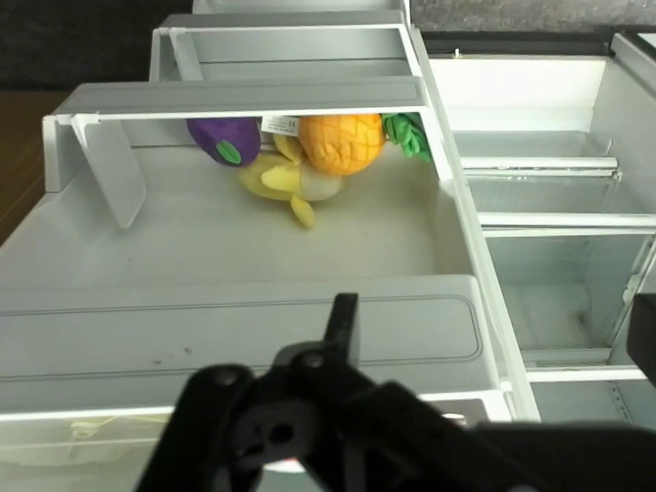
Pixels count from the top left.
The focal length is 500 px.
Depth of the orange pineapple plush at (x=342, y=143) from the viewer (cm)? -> 52.8 centimetres.
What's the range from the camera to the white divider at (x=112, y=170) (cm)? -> 55.1 centimetres.
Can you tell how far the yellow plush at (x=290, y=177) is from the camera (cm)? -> 58.7 centimetres.
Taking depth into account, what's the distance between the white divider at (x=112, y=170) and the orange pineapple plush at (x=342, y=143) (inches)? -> 10.1 inches.
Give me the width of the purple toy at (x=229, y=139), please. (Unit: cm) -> 7.1 centimetres.
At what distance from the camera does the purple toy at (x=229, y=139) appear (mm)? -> 548 millimetres.
